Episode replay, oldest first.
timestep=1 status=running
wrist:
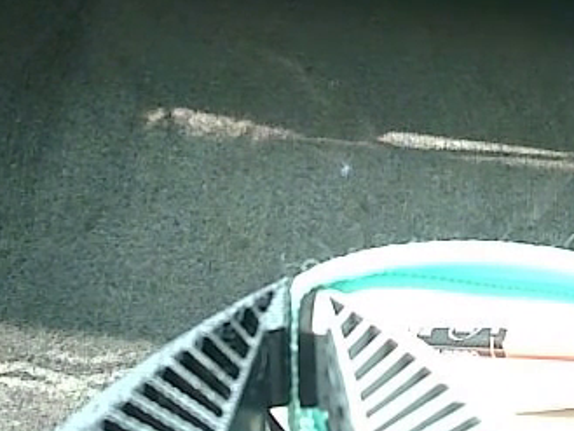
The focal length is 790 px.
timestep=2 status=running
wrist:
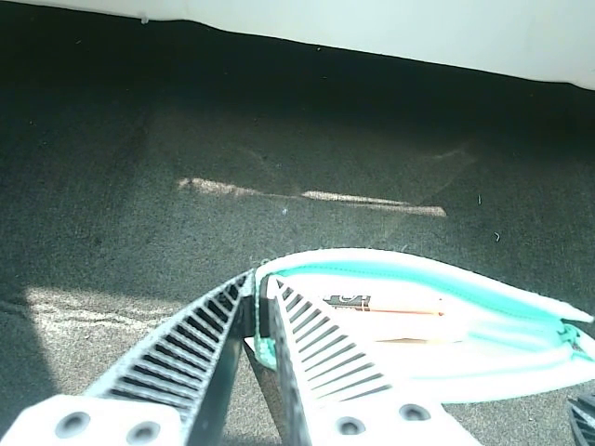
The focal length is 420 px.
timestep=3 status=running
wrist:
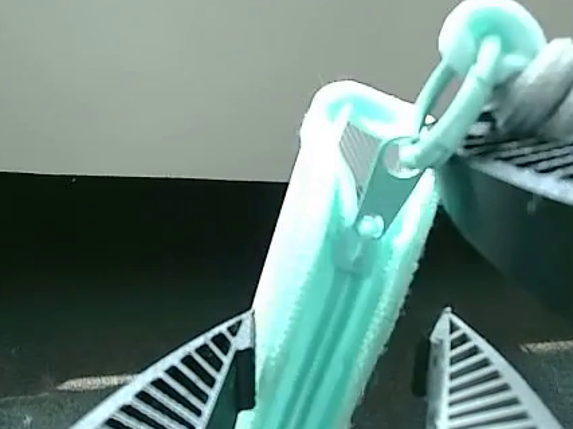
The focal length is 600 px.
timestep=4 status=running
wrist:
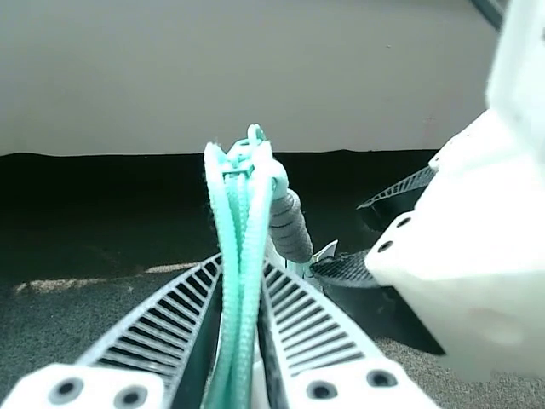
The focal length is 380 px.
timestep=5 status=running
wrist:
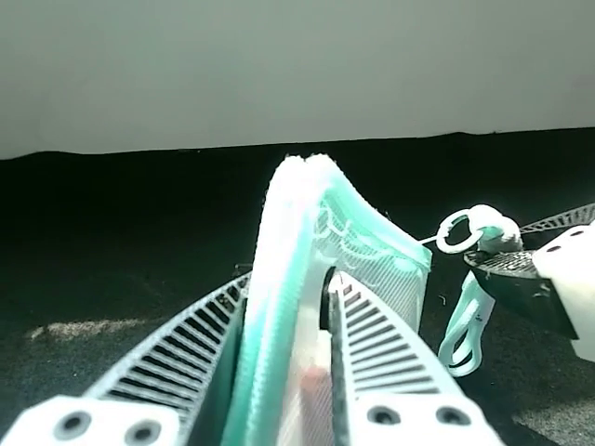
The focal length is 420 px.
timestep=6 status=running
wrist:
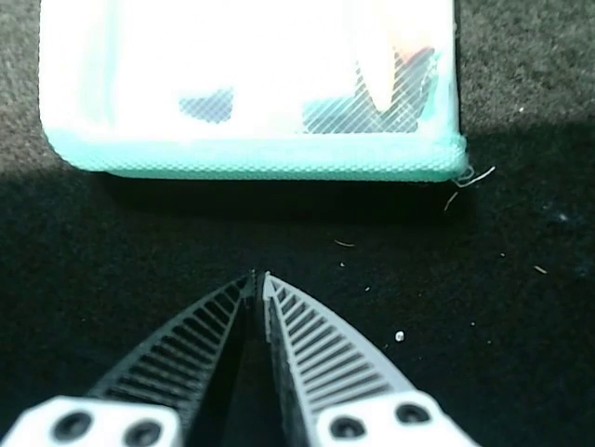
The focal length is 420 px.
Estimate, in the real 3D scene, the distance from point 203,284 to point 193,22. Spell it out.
nine centimetres
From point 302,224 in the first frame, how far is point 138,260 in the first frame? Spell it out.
seven centimetres
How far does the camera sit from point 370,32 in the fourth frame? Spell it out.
forty-two centimetres
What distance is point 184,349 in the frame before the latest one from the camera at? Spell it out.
ten centimetres
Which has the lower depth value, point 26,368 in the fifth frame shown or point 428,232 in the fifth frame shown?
point 26,368 in the fifth frame shown
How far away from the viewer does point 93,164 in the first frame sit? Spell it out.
thirty-three centimetres
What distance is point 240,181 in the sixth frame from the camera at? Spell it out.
fourteen centimetres
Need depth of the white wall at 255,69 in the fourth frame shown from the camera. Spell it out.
thirty-nine centimetres
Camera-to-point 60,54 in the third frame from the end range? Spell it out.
thirty-four centimetres
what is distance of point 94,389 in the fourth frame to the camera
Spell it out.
seven centimetres
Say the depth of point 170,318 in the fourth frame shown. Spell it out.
ten centimetres
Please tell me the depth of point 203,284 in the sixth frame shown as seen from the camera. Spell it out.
fourteen centimetres
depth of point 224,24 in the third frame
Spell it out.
thirty-three centimetres
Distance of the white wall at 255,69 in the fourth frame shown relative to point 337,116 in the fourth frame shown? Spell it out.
eleven centimetres
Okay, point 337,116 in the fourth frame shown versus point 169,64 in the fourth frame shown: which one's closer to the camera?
point 169,64 in the fourth frame shown
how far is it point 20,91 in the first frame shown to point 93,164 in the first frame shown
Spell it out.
five centimetres
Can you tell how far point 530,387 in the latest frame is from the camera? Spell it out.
thirteen centimetres
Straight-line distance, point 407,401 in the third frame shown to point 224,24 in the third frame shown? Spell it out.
twenty-five centimetres
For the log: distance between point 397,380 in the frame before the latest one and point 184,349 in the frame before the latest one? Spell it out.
five centimetres
